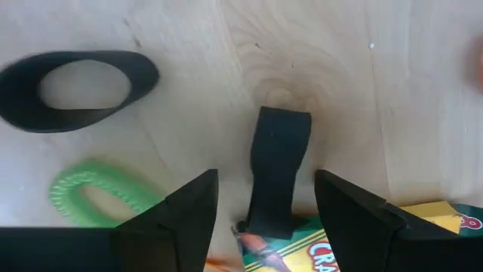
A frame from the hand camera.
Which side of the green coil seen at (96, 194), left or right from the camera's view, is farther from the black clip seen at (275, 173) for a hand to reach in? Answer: left
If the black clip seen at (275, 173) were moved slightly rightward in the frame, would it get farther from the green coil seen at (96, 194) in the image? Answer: yes
